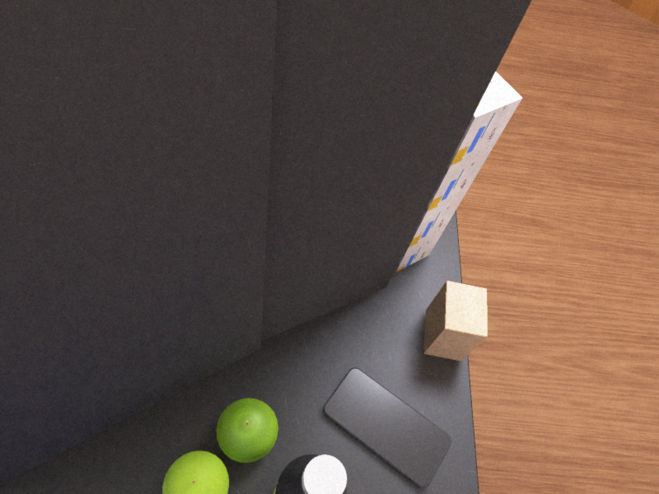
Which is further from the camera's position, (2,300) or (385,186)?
(385,186)

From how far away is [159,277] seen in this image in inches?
14.63

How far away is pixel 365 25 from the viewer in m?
0.29

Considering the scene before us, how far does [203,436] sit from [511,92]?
19.06 inches

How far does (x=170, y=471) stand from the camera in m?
0.51

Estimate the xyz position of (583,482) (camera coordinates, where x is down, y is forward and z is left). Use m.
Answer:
(0.637, 1.388, -0.686)

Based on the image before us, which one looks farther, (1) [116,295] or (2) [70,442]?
(2) [70,442]

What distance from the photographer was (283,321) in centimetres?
62.2

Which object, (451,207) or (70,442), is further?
(451,207)

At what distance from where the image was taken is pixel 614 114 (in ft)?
7.18

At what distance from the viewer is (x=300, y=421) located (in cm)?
59.7

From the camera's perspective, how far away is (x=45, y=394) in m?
0.42

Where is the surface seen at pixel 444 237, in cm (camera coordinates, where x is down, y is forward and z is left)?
(-1.4, 75.8, -16.9)

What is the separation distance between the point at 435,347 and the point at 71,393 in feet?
1.32

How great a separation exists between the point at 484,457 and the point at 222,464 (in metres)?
1.07

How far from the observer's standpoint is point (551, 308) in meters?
1.66

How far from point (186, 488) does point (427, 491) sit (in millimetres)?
264
